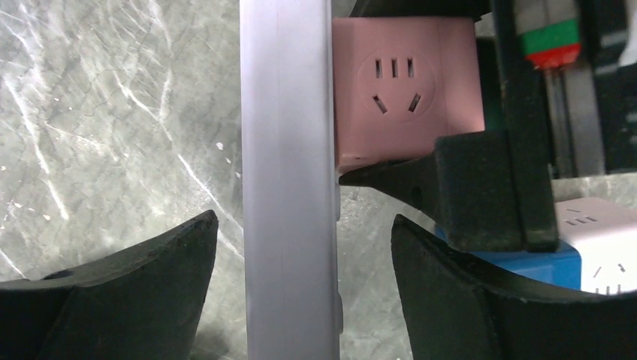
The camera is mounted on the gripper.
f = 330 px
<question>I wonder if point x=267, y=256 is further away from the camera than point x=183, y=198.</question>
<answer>no</answer>
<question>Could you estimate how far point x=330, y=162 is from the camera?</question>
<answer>~10.6 centimetres</answer>
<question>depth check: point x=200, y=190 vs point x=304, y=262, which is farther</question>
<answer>point x=200, y=190</answer>
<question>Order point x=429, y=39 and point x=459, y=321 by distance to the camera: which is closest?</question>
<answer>point x=459, y=321</answer>
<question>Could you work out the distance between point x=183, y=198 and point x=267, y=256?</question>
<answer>~11.9 centimetres</answer>
